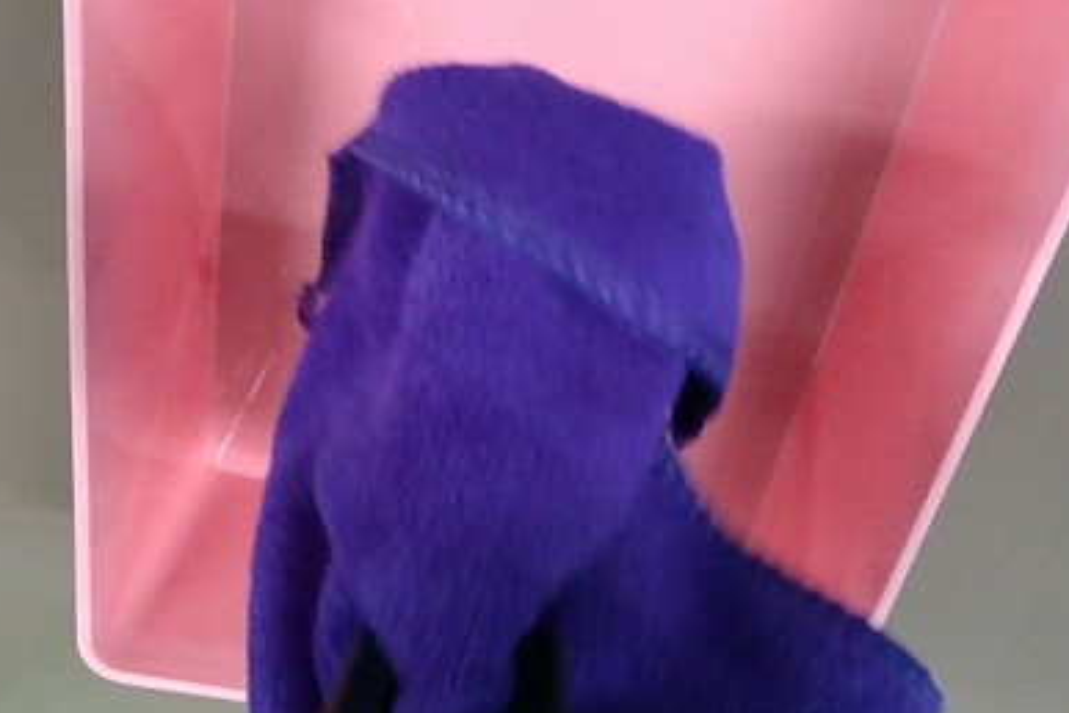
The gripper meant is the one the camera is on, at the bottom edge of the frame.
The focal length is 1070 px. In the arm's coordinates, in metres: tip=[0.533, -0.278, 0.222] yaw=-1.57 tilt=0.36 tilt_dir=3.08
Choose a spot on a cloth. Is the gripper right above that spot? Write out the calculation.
Cloth: at (520, 305)
Spot straight below the gripper: (466, 697)
Gap right in the image: about 0.008 m
Gap up in the image: about 0.059 m
Image right, in the arm's axes = (cos(yaw), sin(yaw)) = (cos(-1.57), sin(-1.57)) = (0.001, -1.000)
Image up, in the arm's axes = (-sin(yaw), cos(yaw)) = (1.000, 0.001)
Move = gap right * image right + gap up * image up = 0.008 * (0.001, -1.000) + 0.059 * (1.000, 0.001) = (0.059, -0.008) m
Target = tip + move = (0.533, -0.278) + (0.059, -0.008) = (0.592, -0.286) m
Length of the move = sqrt(0.059^2 + (-0.008)^2) = 0.060 m
Lined up (within 0.02 m)? 0.060 >= 0.02, so no
